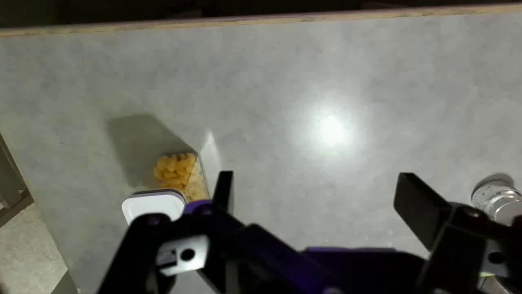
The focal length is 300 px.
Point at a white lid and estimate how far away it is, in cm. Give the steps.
Location: (164, 201)
Opposite edges: (122, 209), (184, 204)
Apparent size = √((184 − 122)² + (209 − 204)²) = 62 px
Physical size ≈ 10.4 cm
Distance from the camera = focal length × physical size ÷ apparent size = 300 × 10.4 ÷ 62 = 50.3 cm
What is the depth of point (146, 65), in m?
0.54
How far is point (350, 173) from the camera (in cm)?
63.6
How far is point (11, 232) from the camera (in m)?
1.90
